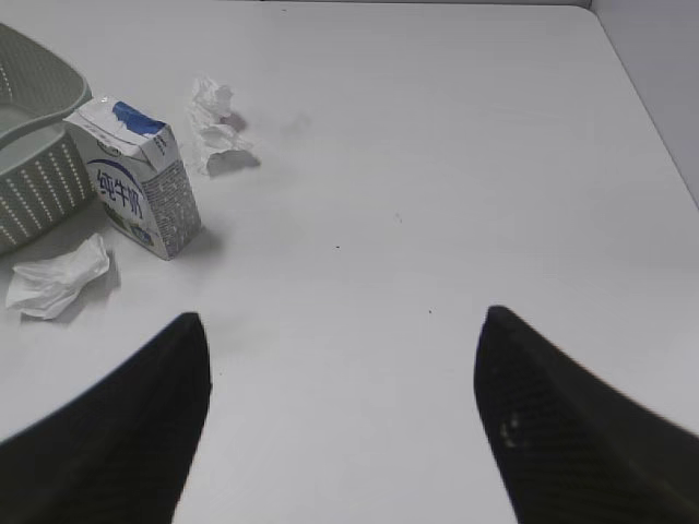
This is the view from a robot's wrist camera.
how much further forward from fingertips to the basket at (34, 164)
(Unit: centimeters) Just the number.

27.9

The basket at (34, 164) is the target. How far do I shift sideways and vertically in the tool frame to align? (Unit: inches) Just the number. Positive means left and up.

[8.5, -1.4]

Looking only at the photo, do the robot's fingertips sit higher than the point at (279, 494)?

yes

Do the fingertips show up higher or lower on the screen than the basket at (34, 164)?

lower

